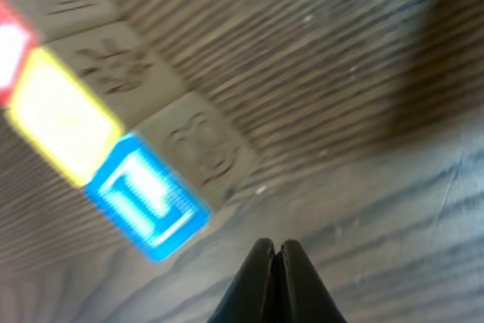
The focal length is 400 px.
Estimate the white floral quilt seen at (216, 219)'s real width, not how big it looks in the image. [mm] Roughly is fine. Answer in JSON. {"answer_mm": null}
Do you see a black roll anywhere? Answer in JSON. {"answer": false}
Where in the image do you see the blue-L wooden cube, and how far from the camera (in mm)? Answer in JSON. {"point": [145, 198], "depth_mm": 103}
